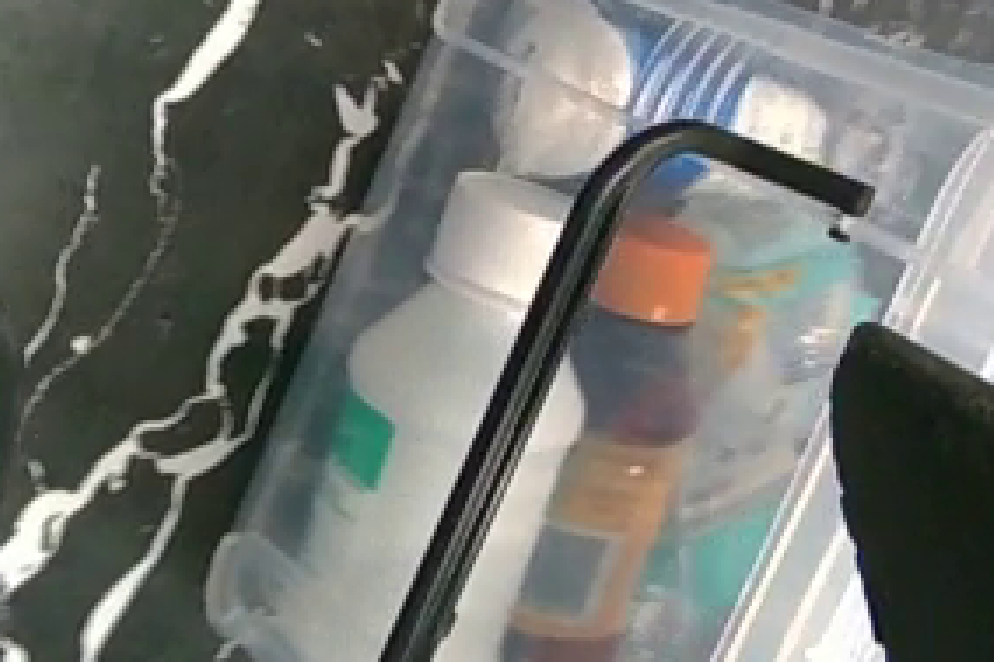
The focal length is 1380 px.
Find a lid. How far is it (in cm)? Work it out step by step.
Pixel: (502, 225)
Edge pixels: (478, 291), (515, 181)
Span in the image = √((515 − 478)² + (291 − 181)²) = 116 px
Real span ≈ 2.1 cm
Depth = focal length × real span / span in the image = 1380 × 2.1 / 116 = 25.0 cm
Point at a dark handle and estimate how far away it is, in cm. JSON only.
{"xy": [432, 604], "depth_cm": 19.0}
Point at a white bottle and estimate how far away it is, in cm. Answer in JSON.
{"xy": [432, 359], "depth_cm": 25.0}
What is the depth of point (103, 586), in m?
0.256
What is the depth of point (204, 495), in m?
0.265
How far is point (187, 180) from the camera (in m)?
0.234
